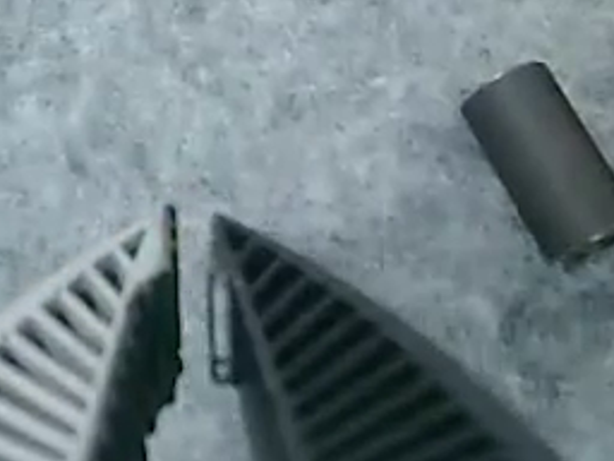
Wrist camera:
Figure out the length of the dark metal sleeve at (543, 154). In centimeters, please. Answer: 3.1 centimeters
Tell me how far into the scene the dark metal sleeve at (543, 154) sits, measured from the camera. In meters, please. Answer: 0.175 meters
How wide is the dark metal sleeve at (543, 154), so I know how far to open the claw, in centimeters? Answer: 1.6 centimeters
